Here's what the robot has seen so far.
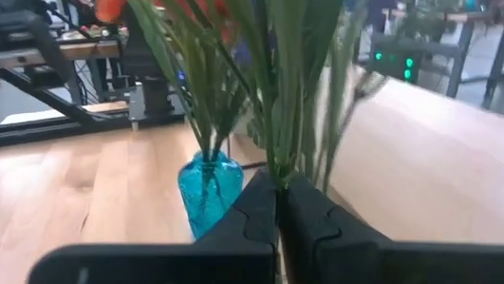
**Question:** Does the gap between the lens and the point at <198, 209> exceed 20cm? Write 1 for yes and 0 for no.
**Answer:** 1

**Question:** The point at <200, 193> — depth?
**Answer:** It's 32.1cm away.

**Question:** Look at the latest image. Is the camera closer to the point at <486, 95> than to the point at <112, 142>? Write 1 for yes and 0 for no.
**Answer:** 0

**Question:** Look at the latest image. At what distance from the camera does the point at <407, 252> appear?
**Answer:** It's 3.7cm away.

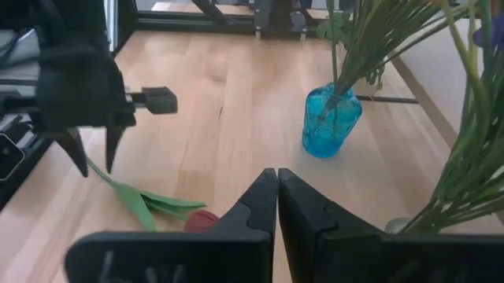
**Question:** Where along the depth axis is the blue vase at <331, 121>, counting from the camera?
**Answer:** It's about 31.6cm away.

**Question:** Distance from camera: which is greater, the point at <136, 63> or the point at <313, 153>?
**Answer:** The point at <136, 63>.

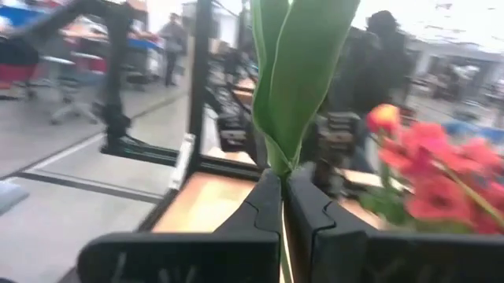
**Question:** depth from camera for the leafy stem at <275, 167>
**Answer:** 10.4cm, roughly.

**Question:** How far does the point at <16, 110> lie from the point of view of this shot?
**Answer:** Looks like 299.9cm.

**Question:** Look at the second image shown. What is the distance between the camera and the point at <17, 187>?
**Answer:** It's roughly 30.1cm from the lens.

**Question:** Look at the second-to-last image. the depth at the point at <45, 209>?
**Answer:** That's 28.3cm.

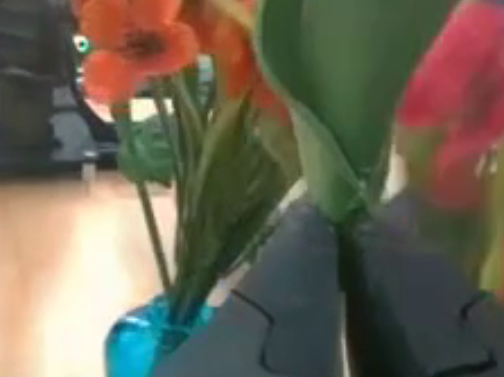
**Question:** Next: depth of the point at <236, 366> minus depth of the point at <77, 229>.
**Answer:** Estimated -54.0cm.

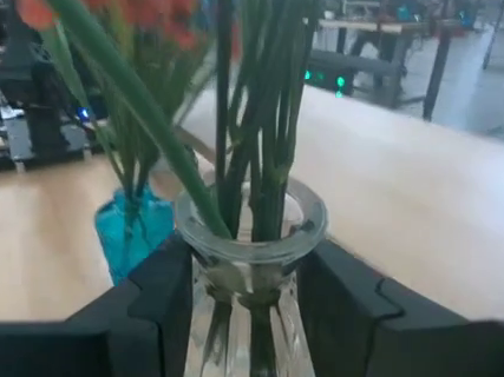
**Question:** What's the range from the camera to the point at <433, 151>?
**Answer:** About 27.9cm from the camera.

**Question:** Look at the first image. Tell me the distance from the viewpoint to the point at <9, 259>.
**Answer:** Looks like 32.3cm.

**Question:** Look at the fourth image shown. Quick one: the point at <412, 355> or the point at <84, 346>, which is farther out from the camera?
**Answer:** The point at <84, 346>.

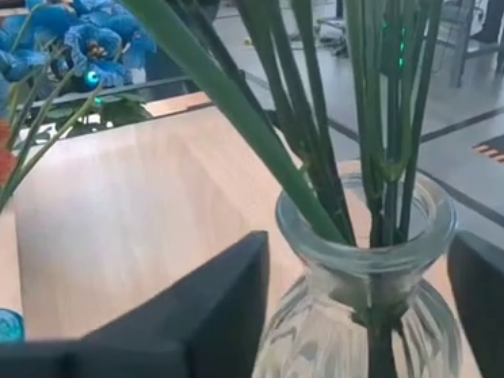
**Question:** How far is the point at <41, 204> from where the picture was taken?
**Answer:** About 56.5cm from the camera.

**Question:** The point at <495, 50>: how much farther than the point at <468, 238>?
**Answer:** Estimated 300.5cm.

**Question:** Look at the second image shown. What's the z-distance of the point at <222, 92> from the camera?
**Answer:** Estimated at 44.6cm.

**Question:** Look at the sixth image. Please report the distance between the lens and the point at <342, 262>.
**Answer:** The point at <342, 262> sits about 10.3cm away.

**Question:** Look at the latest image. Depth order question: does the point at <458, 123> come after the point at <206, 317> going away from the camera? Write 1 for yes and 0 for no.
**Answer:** 1

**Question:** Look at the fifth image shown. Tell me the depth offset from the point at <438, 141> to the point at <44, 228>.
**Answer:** Around 12.9cm deeper.

